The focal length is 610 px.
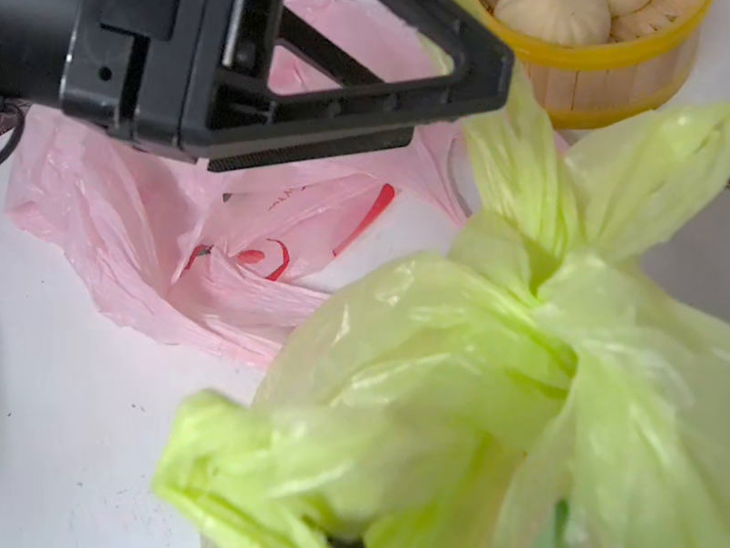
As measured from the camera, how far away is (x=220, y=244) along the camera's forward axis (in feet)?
1.307

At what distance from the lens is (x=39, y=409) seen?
0.391 m

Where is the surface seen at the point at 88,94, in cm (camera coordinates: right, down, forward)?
(-6.0, -3.7, 12.5)

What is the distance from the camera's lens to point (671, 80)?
422mm

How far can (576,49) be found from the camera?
0.385m

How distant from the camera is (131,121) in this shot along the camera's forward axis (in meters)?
0.131

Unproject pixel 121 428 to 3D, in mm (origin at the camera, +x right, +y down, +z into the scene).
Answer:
(-150, 87, 377)

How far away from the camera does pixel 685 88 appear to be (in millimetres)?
439

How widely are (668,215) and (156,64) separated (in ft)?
0.442

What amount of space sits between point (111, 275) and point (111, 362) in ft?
0.220

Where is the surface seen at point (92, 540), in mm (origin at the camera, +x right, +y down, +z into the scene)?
(-154, 137, 349)

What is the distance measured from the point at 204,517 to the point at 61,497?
12.80 inches

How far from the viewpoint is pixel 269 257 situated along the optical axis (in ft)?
1.314

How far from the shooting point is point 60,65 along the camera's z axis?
0.145m

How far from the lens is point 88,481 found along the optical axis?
365mm

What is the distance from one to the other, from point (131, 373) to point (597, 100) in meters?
0.350
